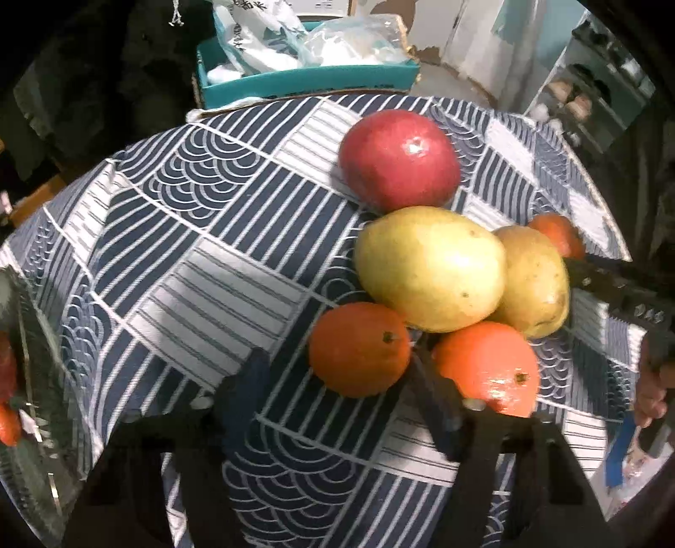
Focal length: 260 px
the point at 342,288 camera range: 5.9in.
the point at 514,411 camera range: 3.3in.
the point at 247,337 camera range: 5.0in.
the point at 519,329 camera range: 4.5in.
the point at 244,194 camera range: 6.1in.
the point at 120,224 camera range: 4.6in.
